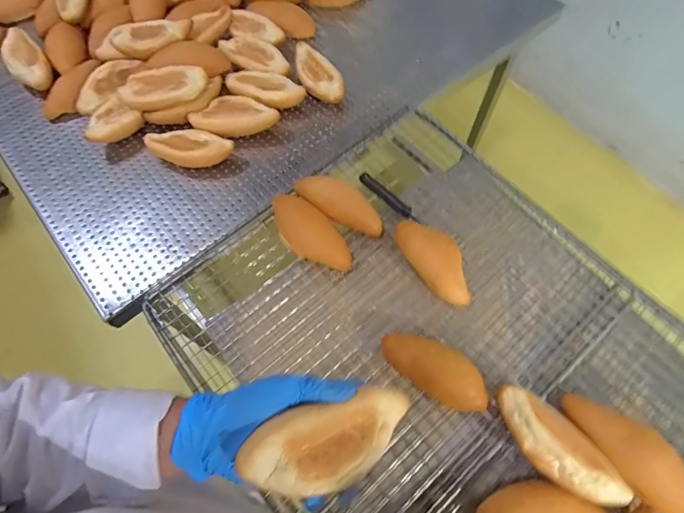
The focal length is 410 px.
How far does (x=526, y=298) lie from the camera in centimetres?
58.4

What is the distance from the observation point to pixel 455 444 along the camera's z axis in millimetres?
496

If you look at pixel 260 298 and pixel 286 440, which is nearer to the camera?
pixel 286 440

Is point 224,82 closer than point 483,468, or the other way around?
point 483,468

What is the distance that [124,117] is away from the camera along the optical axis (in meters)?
0.684

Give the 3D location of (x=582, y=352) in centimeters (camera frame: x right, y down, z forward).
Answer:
(32.0, 12.8, 54.2)

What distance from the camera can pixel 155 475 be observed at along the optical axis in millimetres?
322

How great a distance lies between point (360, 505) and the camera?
469 mm

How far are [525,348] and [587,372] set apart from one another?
79 millimetres

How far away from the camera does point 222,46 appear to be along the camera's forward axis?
754 mm

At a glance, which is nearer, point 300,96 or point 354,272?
point 354,272

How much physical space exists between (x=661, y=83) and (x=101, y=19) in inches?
70.13

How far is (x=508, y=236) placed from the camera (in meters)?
0.629

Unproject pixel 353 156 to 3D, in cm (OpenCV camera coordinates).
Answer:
(2.0, -16.9, 68.6)

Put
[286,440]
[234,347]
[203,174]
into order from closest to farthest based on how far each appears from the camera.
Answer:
1. [286,440]
2. [234,347]
3. [203,174]

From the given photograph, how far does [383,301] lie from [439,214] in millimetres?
171

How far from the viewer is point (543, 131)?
1.820m

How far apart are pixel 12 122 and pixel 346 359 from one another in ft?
2.375

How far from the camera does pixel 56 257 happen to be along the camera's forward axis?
69.18 inches

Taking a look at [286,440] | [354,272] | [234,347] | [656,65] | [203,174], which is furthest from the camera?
[656,65]

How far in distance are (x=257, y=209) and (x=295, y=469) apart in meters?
0.427

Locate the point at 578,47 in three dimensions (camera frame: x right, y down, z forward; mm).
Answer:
(910, -804, 1568)

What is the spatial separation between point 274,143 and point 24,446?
559 millimetres
